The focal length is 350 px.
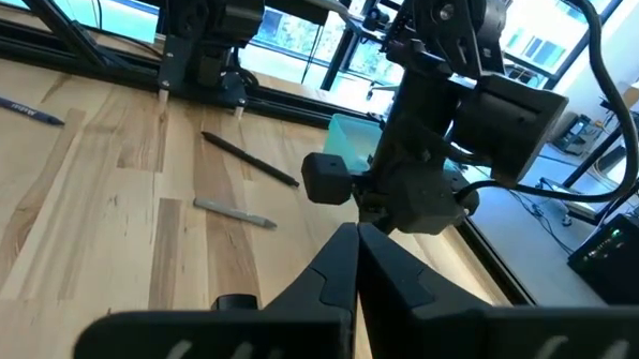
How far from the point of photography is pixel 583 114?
4.790 metres

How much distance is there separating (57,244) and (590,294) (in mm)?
2826

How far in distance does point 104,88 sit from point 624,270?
285.6 centimetres

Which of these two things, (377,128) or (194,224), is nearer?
(194,224)

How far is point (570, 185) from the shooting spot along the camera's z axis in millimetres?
3284

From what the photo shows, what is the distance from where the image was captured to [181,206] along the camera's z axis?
34.7 centimetres

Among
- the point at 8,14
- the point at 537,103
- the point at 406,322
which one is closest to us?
the point at 406,322

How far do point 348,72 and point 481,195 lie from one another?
1.835 m

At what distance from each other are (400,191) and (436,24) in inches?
5.75

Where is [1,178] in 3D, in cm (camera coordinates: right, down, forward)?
(-26.6, -0.1, 29.3)

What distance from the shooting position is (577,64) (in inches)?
176.62

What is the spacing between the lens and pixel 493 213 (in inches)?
102.56

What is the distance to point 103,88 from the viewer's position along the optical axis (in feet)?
1.486

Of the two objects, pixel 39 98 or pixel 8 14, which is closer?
pixel 39 98

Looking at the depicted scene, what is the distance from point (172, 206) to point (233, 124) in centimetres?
19.7

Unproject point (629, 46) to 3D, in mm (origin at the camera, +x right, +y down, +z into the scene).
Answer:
(3933, -1686, 4259)

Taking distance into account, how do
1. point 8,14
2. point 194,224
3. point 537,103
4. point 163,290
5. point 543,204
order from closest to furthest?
1. point 537,103
2. point 163,290
3. point 194,224
4. point 8,14
5. point 543,204

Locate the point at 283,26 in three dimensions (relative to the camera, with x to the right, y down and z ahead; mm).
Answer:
(-334, -1435, 3235)

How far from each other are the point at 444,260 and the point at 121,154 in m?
0.398

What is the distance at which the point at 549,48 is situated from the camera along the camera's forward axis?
4374 mm

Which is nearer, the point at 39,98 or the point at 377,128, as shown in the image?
the point at 39,98

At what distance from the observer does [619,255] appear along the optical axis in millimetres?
2163

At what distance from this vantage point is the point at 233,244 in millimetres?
332
